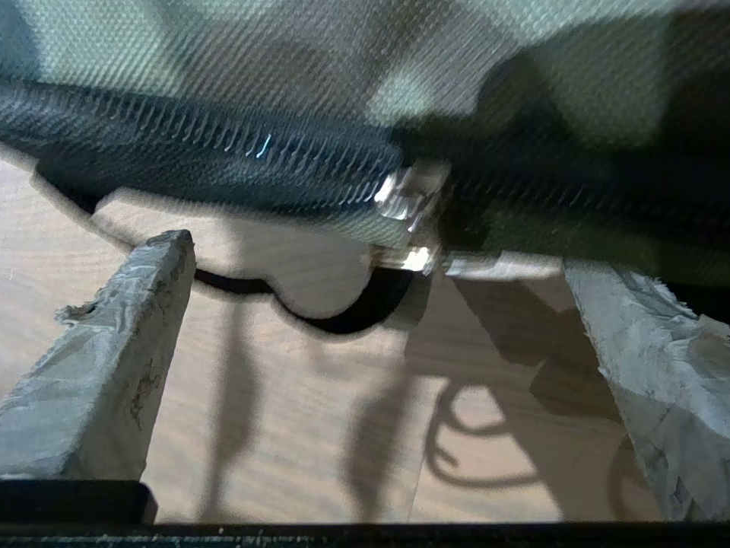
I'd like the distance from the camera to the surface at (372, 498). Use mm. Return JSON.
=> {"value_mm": 297}
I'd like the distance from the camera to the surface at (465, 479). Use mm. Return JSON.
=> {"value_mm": 276}
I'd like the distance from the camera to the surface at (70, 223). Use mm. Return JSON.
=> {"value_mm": 315}
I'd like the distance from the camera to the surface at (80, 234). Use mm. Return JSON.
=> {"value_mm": 315}
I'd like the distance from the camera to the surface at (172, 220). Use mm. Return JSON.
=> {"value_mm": 287}
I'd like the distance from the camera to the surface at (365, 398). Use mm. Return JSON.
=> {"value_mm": 283}
